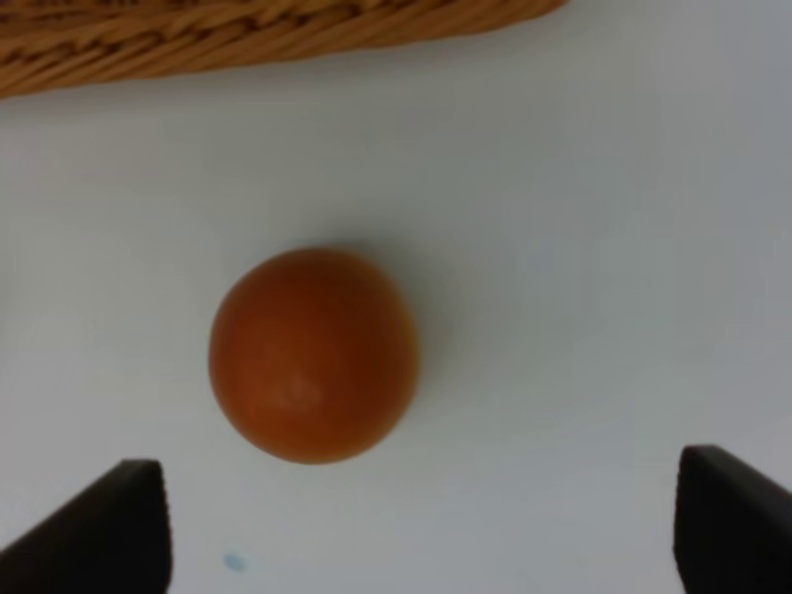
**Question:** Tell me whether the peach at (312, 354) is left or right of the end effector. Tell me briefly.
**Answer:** Left, that's it.

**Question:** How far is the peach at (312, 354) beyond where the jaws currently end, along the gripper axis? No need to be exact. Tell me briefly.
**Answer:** 89 mm in the pointing direction.

